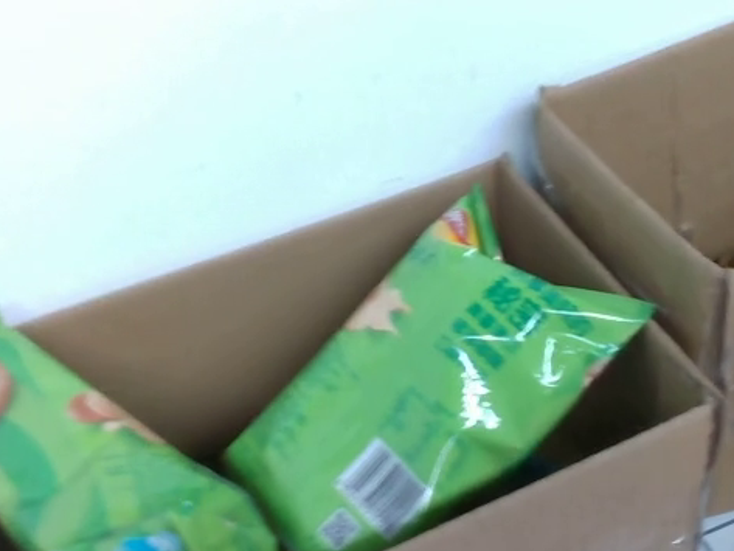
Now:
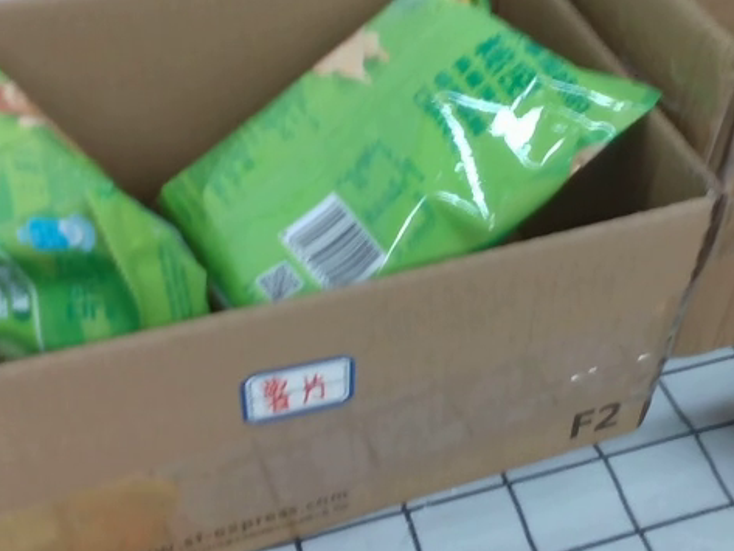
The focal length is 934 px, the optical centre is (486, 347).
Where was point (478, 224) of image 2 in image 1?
[508, 445]
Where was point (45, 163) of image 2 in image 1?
[127, 463]
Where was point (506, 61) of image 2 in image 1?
[513, 300]
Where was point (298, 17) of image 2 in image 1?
[326, 270]
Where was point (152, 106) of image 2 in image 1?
[209, 365]
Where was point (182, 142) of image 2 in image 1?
[237, 388]
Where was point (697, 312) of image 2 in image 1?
[725, 476]
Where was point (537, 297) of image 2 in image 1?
[568, 519]
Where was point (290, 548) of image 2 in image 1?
out of view
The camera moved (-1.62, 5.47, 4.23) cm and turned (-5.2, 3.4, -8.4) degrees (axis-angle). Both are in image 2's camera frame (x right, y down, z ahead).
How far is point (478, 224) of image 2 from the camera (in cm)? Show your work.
Match in image 1: (508, 445)
Lens distortion: small
With the camera's turn undone = (508, 445) rotated by (5.2, -3.4, 8.4) degrees = (444, 358)
Parallax in y = 358 - 224 = 134 px
Pixels from centre = 358 - 347 = 11 px
Depth = (focal length * move down - pixels from centre * move ahead) / parallax = (934 * 5.47 - 11 * 4.23) / 134 = (5108.98 - 46.53) / 134 = 5062.45 / 134 = 37.8 cm
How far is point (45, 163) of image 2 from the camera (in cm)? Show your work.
Match in image 1: (127, 463)
Lens distortion: small
With the camera's turn undone = (127, 463) rotated by (5.2, -3.4, 8.4) degrees = (57, 321)
Parallax in y = 321 - 163 = 158 px
Pixels from centre = 321 - 347 = -26 px
Depth = (focal length * move down - pixels from centre * move ahead) / parallax = (934 * 5.47 - (-26) * 4.23) / 158 = (5108.98 - (-109.98)) / 158 = 5218.96 / 158 = 33.0 cm
